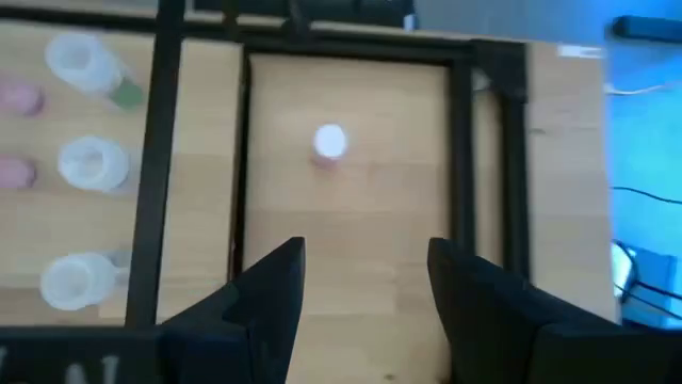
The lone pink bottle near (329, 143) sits 17.6 centimetres from the gripper's fingertips.
